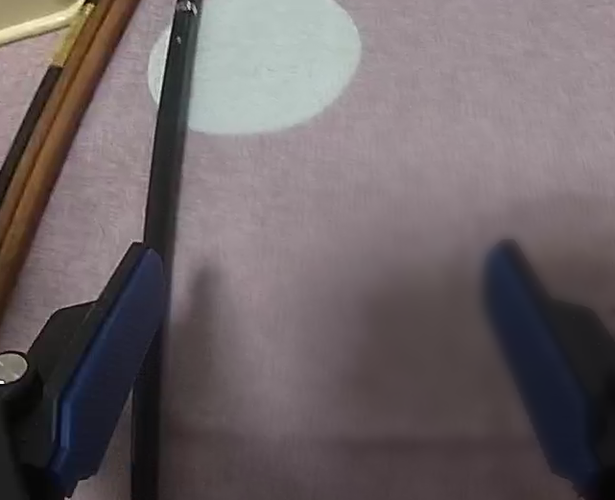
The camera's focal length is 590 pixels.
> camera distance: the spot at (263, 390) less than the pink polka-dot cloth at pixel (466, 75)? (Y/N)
Y
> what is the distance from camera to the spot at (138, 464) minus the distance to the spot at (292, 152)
approximately -36mm
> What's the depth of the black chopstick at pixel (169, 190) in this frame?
approximately 161mm
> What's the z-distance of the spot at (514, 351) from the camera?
approximately 103mm
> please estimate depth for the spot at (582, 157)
approximately 150mm
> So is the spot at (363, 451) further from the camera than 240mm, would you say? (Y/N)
N
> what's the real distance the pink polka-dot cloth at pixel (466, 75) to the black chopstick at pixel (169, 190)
approximately 94mm
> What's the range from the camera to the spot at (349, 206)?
approximately 154mm
